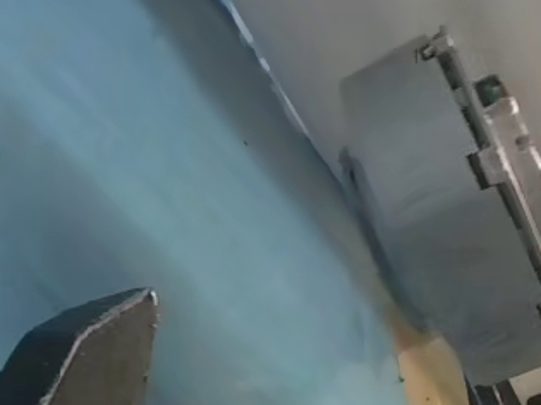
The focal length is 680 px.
- Would point x=206, y=369 be more than 51 centimeters from the camera in this shot?
- no
- What depth does the camera see point x=62, y=364 at? Tell me briefly.
- 7.2 centimeters.
- How long would a straight line from point x=57, y=388 to point x=42, y=139 be? Tell me briefly.
- Roughly 18.9 centimeters.
